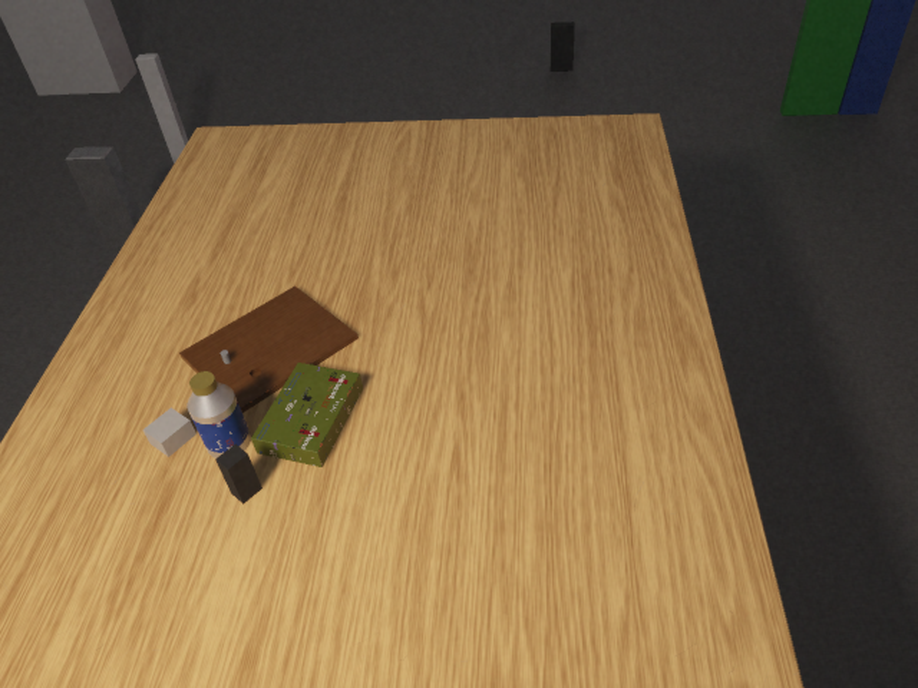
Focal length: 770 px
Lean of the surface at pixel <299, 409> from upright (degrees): 90
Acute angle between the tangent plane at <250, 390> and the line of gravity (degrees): 89
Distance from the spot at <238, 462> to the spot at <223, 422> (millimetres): 73
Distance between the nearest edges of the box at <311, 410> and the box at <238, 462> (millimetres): 38
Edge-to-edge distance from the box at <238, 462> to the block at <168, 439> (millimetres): 115
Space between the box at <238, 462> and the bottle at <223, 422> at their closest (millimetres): 44
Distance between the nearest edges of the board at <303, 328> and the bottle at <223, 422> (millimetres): 17
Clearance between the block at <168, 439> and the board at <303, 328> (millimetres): 58
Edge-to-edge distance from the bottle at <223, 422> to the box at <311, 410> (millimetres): 17
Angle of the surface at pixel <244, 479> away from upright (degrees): 0
